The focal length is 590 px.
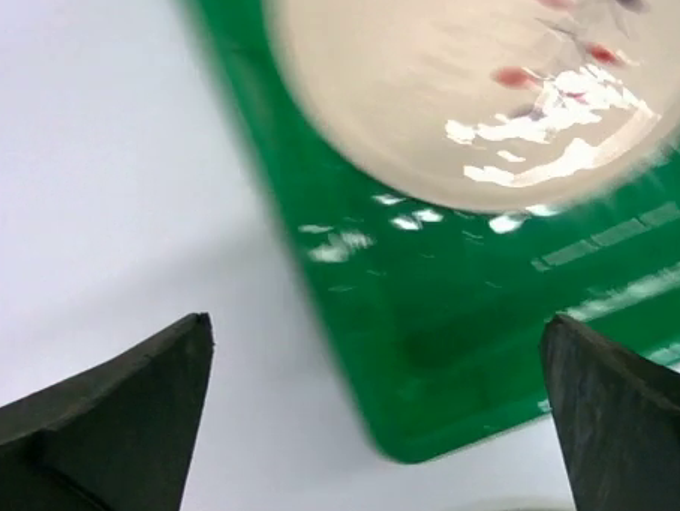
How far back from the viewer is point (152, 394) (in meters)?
0.114

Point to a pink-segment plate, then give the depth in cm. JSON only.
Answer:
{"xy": [496, 24], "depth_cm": 25.6}

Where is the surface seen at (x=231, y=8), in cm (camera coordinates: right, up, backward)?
(-4.7, 10.8, -25.8)

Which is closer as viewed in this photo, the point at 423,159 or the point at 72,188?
the point at 423,159

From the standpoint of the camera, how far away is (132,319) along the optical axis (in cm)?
32.4

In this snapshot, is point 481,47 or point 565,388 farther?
point 481,47

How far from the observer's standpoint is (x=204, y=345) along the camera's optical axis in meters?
0.147

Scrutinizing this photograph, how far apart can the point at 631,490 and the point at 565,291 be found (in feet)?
0.639

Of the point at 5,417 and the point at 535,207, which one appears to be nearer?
the point at 5,417

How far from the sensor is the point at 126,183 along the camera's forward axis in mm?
318

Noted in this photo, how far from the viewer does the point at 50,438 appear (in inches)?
3.17

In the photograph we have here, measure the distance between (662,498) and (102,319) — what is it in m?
0.299

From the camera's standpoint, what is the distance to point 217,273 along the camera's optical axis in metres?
0.312

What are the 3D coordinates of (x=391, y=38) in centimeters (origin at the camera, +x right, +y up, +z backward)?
(2.3, 9.7, -25.9)

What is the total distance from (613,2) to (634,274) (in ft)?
0.411

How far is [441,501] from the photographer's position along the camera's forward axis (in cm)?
29.8

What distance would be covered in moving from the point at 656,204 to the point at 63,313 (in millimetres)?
311

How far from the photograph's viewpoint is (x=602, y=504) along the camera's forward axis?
107 millimetres
